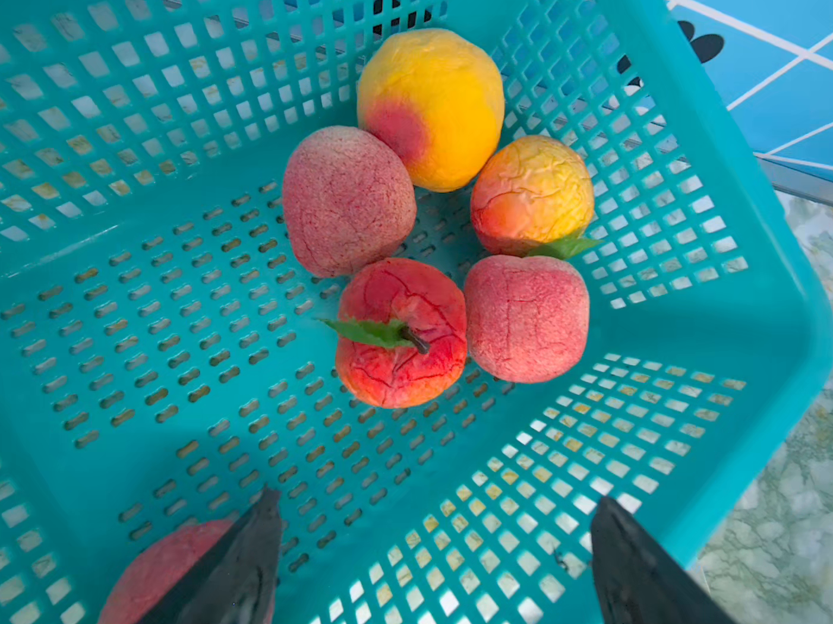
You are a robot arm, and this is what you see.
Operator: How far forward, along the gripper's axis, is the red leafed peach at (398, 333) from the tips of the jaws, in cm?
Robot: about 8.5 cm
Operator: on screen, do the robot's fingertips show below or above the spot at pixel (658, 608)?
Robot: above
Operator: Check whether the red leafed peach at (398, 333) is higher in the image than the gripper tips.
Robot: yes
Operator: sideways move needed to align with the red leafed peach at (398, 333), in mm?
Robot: left 13 mm
